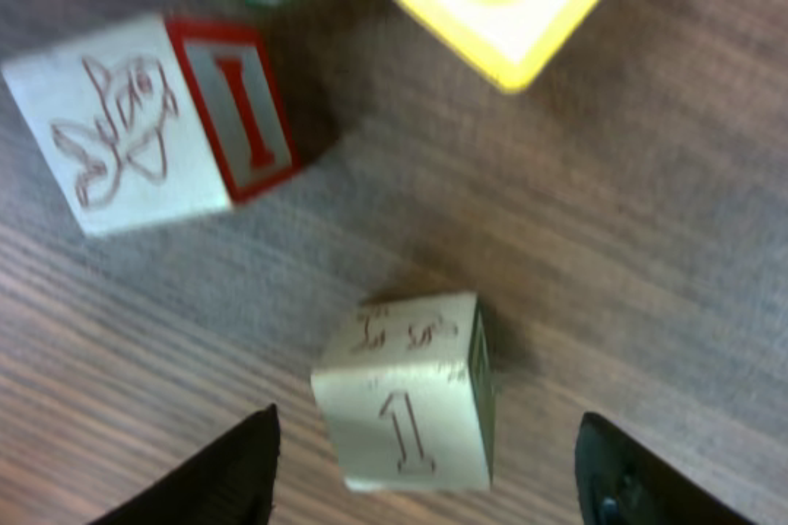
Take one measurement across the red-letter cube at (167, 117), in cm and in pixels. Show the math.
True size: about 4.1 cm
Opposite edges: (46, 159), (275, 81)
Size in pixels = sqrt((275 - 46)^2 + (159 - 81)^2) = 242 px
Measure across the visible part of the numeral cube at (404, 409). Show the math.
True size: about 3.9 cm
Opposite edges: (390, 302), (416, 490)
Size in pixels = sqrt((416 - 390)^2 + (490 - 302)^2) = 190 px
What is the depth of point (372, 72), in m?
0.092
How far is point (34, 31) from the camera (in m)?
0.099
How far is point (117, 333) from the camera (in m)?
0.128
